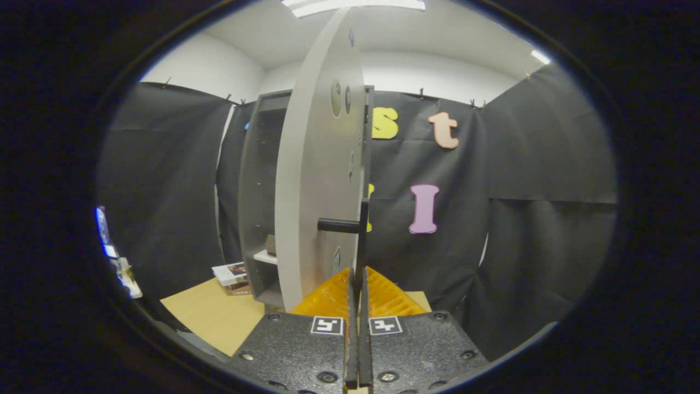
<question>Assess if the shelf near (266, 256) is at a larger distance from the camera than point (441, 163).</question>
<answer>no</answer>
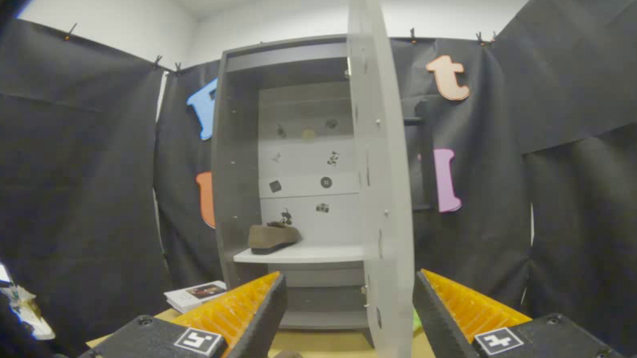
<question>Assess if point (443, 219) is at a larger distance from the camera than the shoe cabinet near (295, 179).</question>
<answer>yes</answer>
